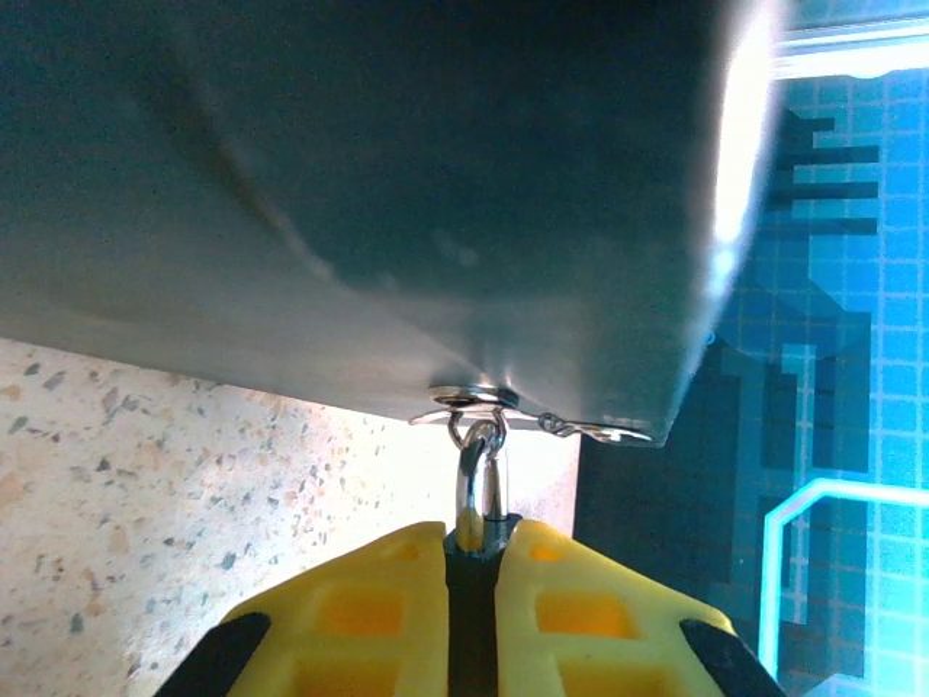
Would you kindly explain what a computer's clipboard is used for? It temporarily stores copied or cut data so that it can be pasted elsewhere.
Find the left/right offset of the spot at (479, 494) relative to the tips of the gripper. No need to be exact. About 1 mm to the right, I think.
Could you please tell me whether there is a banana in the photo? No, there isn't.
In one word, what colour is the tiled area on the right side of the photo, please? Blue
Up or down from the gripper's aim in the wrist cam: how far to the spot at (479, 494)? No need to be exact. About 12 mm up.
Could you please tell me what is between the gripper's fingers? A black item with a silver metal loop
